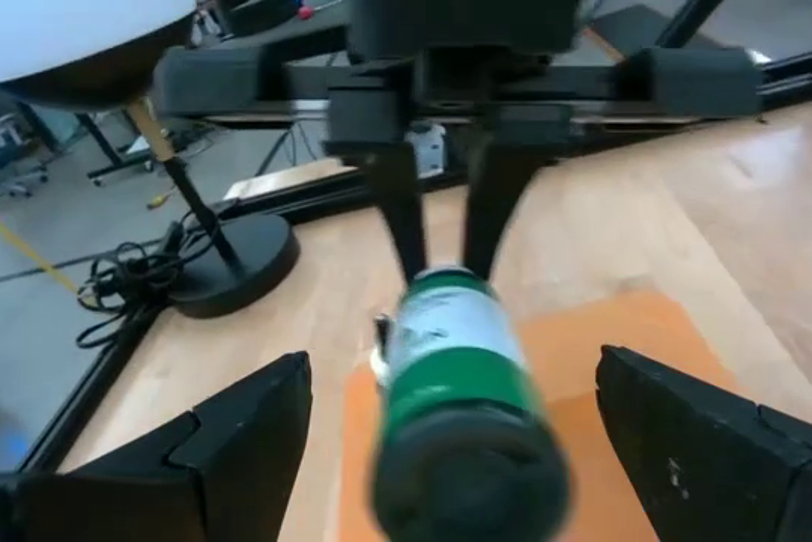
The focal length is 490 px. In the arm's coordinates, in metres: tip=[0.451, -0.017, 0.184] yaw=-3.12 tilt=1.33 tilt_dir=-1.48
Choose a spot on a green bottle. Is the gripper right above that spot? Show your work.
Green bottle: pixel (469, 464)
Going straight down, the gripper lands: below the picture
Offset right in the picture ≈ 0.002 m
Offset up in the picture ≈ -0.034 m (measured parallel to the ground, though from here the point appears above the landing spot)
Picture right, in the arm's axes = (cos(yaw), sin(yaw)) = (cos(-3.12), sin(-3.12)) = (-1.000, -0.022)
Picture up, in the arm's axes = (-sin(yaw), cos(yaw)) = (0.022, -1.000)
Move = offset right × picture right + offset up × picture up = 0.002 × (-1.000, -0.022) + (-0.034) × (0.022, -1.000) = (-0.003, 0.034) m
Goal = tip + move = (0.451, -0.017) + (-0.003, 0.034) = (0.448, 0.017) m
Distance to move = √((-0.003)² + 0.034²) = 0.034 m
Lined up (within 0.02 m)? 0.034 ≥ 0.02, so no
